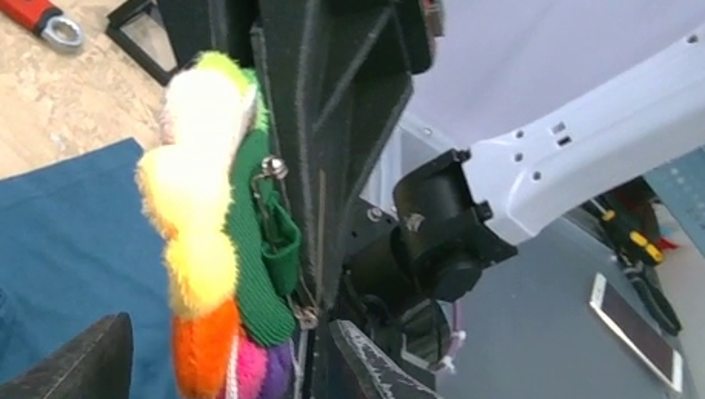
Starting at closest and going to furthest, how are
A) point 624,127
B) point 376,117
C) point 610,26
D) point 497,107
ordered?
point 376,117
point 624,127
point 610,26
point 497,107

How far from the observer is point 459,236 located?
46.9 cm

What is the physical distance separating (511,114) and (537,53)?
86 mm

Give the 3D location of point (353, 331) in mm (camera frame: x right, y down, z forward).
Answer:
(0, 26, 132)

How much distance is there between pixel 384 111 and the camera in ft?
0.602

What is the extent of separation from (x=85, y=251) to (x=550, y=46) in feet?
1.780

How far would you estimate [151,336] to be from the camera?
0.416 m

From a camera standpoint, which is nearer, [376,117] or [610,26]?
[376,117]

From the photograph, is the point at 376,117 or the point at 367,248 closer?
the point at 376,117

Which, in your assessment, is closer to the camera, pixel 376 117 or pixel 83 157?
pixel 376 117

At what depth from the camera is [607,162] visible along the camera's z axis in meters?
0.440

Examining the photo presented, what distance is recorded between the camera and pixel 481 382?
62.2 cm

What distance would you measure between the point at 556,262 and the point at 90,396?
0.798 m

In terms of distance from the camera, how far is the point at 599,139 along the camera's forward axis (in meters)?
0.434

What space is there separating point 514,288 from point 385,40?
603 millimetres

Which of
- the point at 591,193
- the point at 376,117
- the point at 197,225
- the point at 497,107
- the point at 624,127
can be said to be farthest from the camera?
the point at 497,107

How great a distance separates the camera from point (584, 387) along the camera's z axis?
73.5 cm

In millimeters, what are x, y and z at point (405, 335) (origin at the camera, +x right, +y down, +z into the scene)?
(43, 115, 569)

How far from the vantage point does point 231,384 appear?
0.113m

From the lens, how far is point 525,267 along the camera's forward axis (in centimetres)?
79.1

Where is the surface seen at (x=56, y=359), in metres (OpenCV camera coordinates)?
(-0.050, 0.027, 0.106)

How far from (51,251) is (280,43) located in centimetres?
31.9

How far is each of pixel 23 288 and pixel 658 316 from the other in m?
0.829
